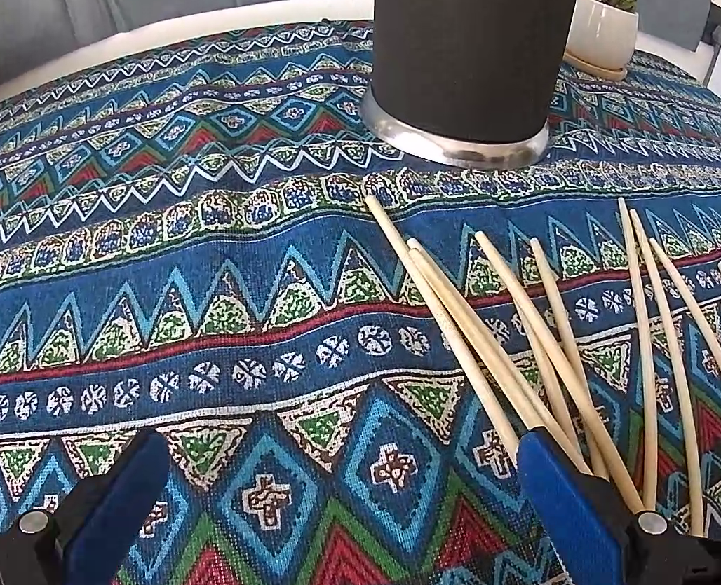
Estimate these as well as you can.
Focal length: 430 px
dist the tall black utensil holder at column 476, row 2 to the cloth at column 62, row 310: 219 mm
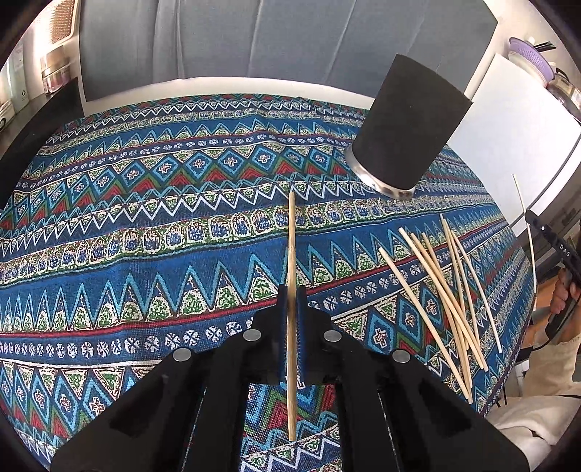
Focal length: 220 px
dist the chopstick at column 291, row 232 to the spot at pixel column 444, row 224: 232 mm
